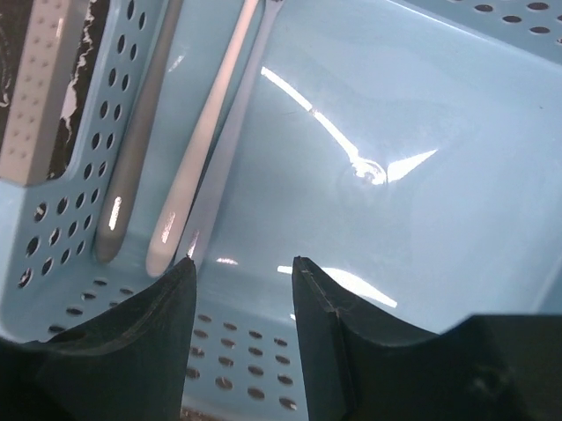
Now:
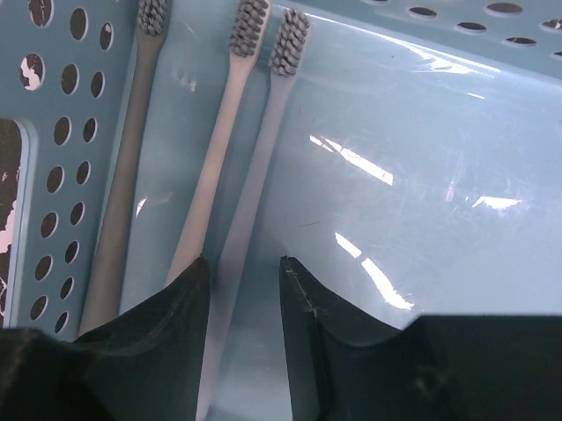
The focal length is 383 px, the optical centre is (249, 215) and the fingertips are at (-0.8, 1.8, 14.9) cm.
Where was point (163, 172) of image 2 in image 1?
[183, 74]
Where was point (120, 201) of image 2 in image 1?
[149, 93]
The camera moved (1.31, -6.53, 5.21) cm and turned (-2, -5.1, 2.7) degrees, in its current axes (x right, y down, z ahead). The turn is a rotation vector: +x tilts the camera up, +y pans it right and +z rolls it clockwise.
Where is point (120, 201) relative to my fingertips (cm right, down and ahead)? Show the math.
Match in image 1: (149, 93)
Lens distortion: small
Corrected for the turn = (149, 93) rotated by (2, 5.1, -2.7) degrees = (178, 85)
Parallax in y = 85 - 201 = -116 px
Pixels from centre = 85 - 215 = -130 px
Depth = (focal length * move down - pixels from centre * move ahead) / parallax = (383 * (-6.53) - (-130) * 5.21) / (-116) = (-2500.99 - (-677.3)) / (-116) = -1823.69 / (-116) = 15.7 cm
Right of the camera = (x - centre x) * depth / focal length = (120 - 249) * 15.7 / 383 = -5.3 cm
Down from the camera = (y - centre y) * depth / focal length = (201 - 215) * 15.7 / 383 = -0.6 cm
From the fingertips = (right, down, depth) - fingertips = (-5.3, -0.6, 15.7) - (-0.8, 1.8, 14.9) = (-4.5, -2.4, 0.8) cm
Is that point where the fingertips would close? no
